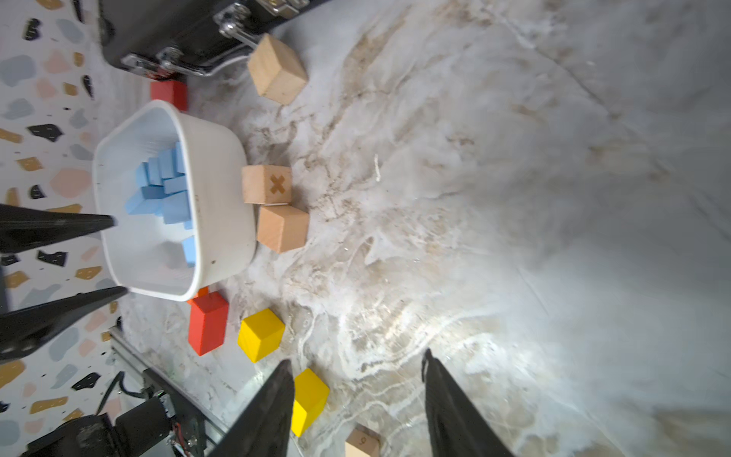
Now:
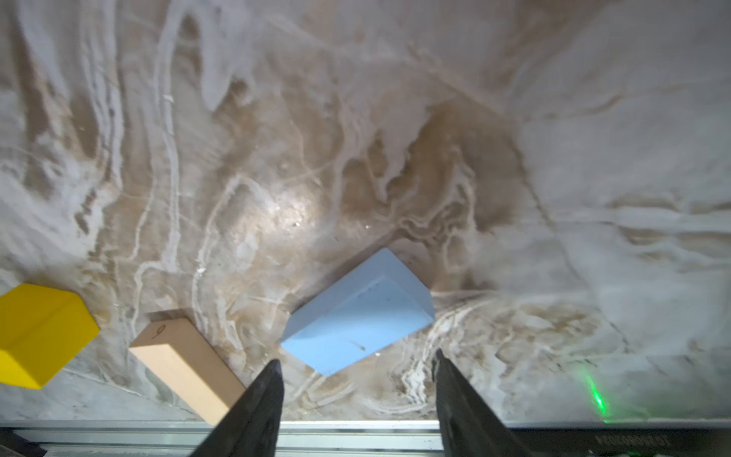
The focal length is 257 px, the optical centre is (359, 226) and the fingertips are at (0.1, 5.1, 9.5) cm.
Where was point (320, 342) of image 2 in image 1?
out of view
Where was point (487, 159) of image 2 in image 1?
out of view
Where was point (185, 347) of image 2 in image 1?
out of view
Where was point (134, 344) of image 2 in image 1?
[347, 439]
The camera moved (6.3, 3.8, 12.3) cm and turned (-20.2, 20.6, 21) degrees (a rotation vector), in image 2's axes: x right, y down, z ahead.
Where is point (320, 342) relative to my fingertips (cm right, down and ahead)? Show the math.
Same point in image 1: out of view, so can't triangulate
Depth ≈ 10.4 cm
Right of the camera ≈ -1.6 cm
Down from the camera ≈ 4.4 cm
Offset = (right, down, depth) - fingertips = (-1.6, 4.4, 10.4) - (0.1, 5.1, 9.5) = (-1.7, -0.7, 0.9) cm
Is that point where the fingertips would close? maybe
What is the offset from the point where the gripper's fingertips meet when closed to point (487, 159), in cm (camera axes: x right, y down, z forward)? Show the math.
Same point in image 1: out of view, so can't triangulate
Depth ≈ 7.7 cm
Right of the camera = (x - centre x) × depth / focal length = (487 - 359) × 7.7 / 257 = 3.8 cm
Down from the camera = (y - centre y) × depth / focal length = (159 - 226) × 7.7 / 257 = -2.0 cm
Offset = (right, down, depth) - fingertips = (3.8, -2.0, 7.7) - (0.1, 5.1, 9.5) = (3.7, -7.1, -1.8) cm
Is that point where the fingertips would close? no
